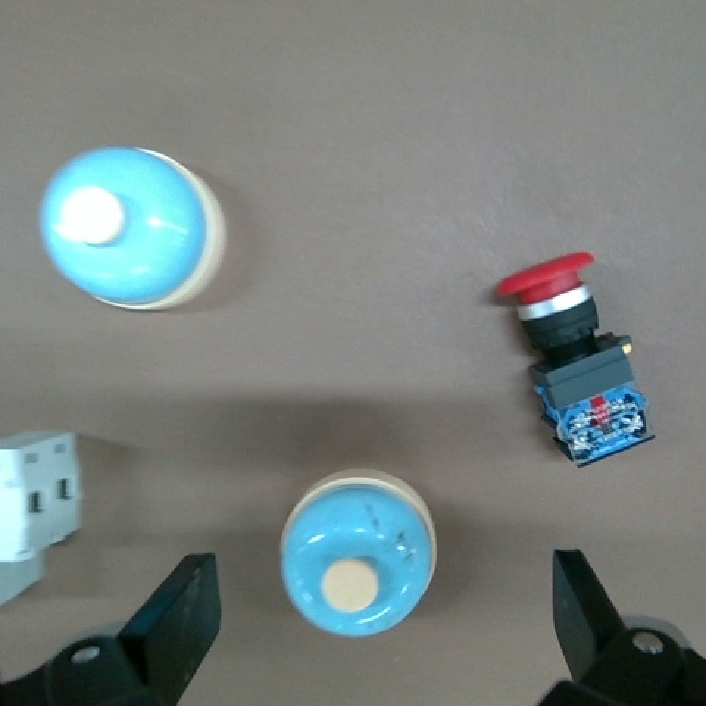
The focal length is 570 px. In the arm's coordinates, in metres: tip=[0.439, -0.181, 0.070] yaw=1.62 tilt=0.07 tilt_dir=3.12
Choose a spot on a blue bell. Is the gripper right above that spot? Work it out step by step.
Blue bell: pixel (356, 553)
Where the gripper would land: (392, 503)
Error right in the image ≈ -0.013 m
Error up in the image ≈ -0.014 m
Image right, in the arm's axes = (cos(yaw), sin(yaw)) = (cos(1.62), sin(1.62)) = (-0.049, 0.999)
Image up, in the arm's axes = (-sin(yaw), cos(yaw)) = (-0.999, -0.049)
Move = error right * image right + error up * image up = -0.013 * (-0.049, 0.999) + (-0.014) * (-0.999, -0.049) = (0.015, -0.012) m
Target = tip + move = (0.439, -0.181) + (0.015, -0.012) = (0.454, -0.193) m
Length of the move = sqrt(0.015^2 + (-0.012)^2) = 0.019 m
Lined up (within 0.02 m)? 0.019 < 0.02, so yes
